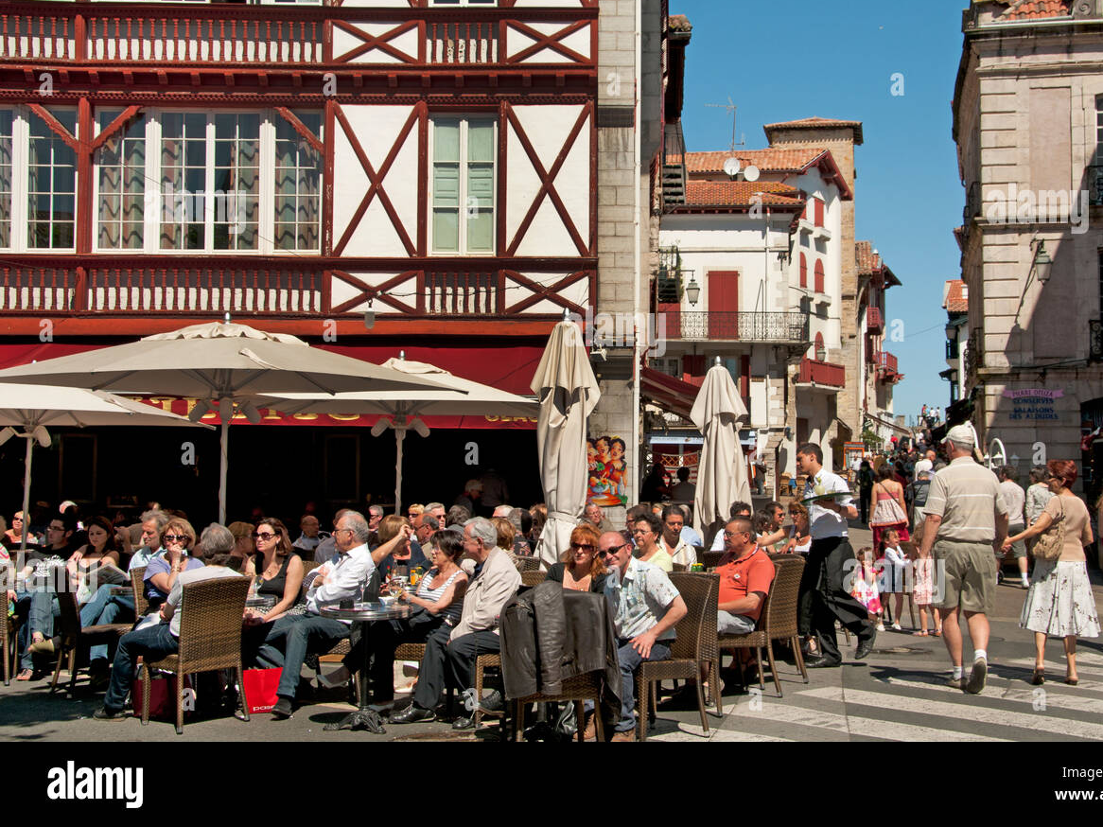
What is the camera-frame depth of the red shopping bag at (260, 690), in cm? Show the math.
Opposite edges: (260, 668), (260, 713)
Real span across the line of sight ~ 31.8 cm
Apparent span = 713 - 668 = 45 px
Focal length ~ 1300 px
Distance = focal length * real span / apparent span = 1300 * 31.8 / 45 = 918.7 cm
